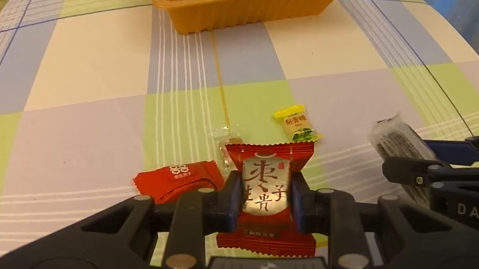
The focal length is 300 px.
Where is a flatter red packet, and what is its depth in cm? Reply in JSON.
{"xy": [179, 178], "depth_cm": 19.9}
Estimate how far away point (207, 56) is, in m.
0.325
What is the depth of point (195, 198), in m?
0.093
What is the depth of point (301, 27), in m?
0.390
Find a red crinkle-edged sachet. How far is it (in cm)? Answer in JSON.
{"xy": [268, 196], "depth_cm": 13.7}
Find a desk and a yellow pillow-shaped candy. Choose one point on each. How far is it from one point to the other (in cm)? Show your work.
Desk: pixel (90, 78), depth: about 27.8 cm
Yellow pillow-shaped candy: pixel (297, 123), depth: about 26.8 cm
Difference in the image plane: about 22.5 cm
Depth difference = 27.8 - 26.8 = 1.0 cm
Straight-line distance = sqrt(difference in the image plane^2 + depth difference^2) = sqrt(22.5^2 + 1.0^2) = 22.5 cm
